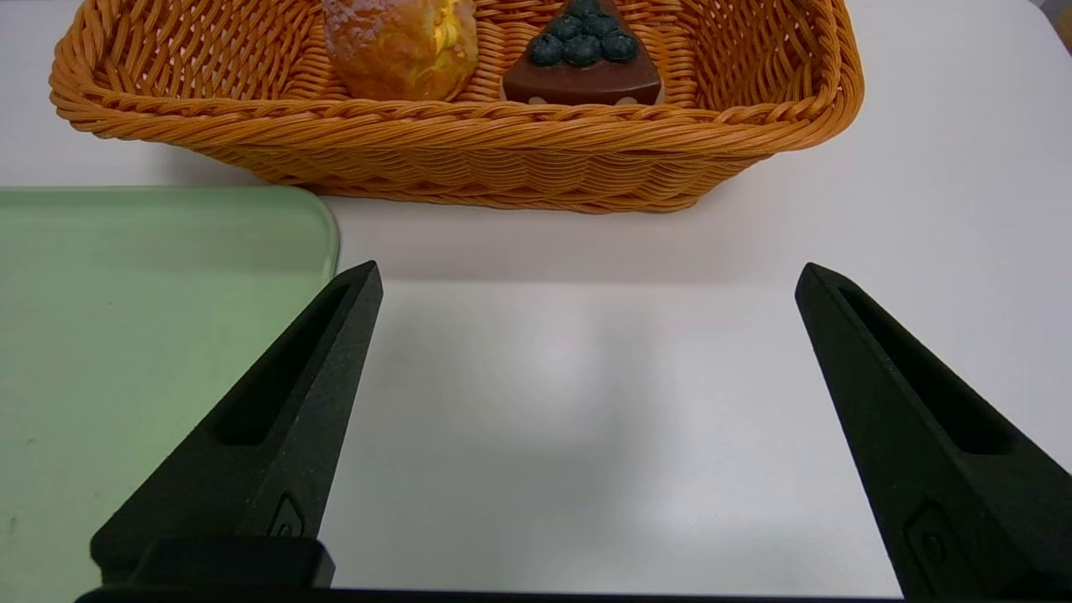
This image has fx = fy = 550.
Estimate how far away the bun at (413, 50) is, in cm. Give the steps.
Physical span ≈ 7.2 cm
Edges: (327, 50), (477, 50)
Apparent span = 477 - 327 = 150 px
Depth = focal length × physical span / apparent span = 550 × 7.2 / 150 = 26.4 cm
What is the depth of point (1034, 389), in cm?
23.2
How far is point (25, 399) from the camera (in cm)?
23.0
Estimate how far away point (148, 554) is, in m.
0.062
